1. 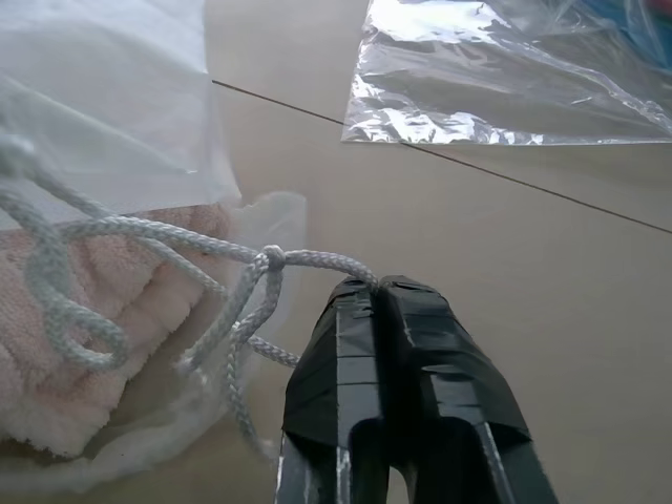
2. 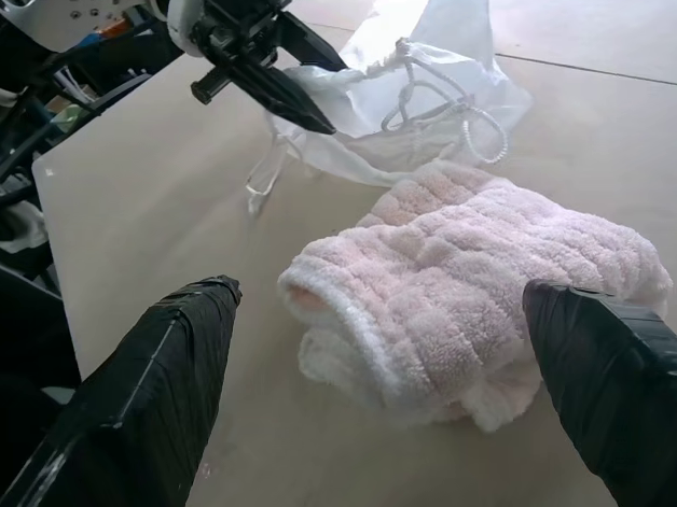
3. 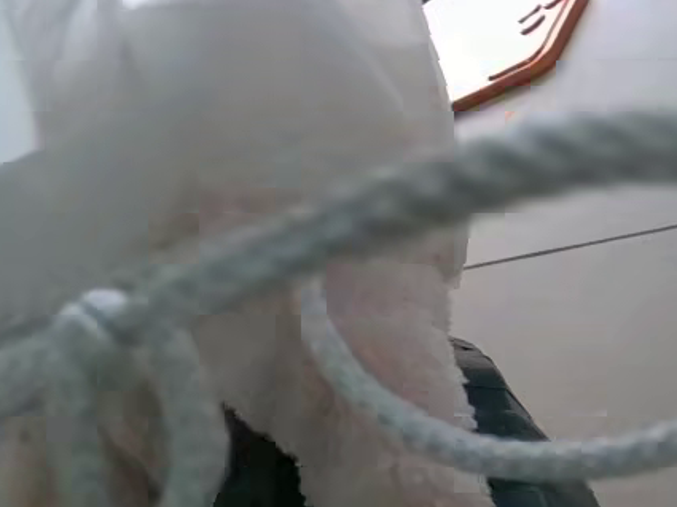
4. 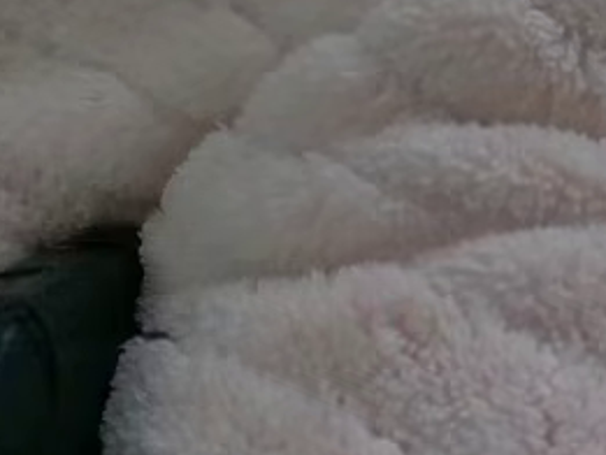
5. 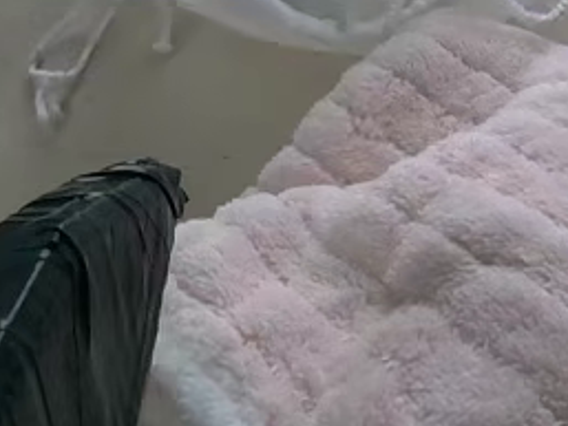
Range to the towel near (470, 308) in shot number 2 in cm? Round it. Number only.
12
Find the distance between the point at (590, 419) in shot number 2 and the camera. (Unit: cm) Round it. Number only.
7
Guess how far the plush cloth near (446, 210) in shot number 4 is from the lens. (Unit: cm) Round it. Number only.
7
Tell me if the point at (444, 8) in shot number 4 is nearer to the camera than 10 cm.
Yes
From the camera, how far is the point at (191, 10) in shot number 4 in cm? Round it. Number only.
9
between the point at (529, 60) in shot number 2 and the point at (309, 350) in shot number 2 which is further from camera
point at (529, 60) in shot number 2
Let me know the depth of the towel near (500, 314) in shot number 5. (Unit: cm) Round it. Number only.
14
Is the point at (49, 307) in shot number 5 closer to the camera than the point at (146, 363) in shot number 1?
Yes
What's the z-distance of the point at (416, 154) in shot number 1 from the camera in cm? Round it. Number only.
19
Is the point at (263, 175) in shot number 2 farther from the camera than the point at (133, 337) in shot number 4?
Yes
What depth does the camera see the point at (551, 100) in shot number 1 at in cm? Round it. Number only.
20
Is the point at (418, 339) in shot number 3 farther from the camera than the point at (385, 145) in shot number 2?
No
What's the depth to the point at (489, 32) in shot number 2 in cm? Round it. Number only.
23
